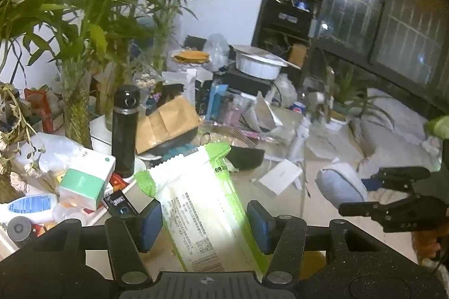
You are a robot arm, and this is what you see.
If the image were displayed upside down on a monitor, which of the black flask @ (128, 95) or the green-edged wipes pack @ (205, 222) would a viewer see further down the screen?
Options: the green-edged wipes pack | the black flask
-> the black flask
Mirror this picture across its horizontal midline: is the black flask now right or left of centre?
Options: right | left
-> left
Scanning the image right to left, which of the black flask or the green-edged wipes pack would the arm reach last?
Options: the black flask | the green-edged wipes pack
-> the black flask
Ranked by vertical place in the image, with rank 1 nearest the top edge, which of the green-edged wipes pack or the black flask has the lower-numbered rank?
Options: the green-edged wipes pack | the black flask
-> the black flask
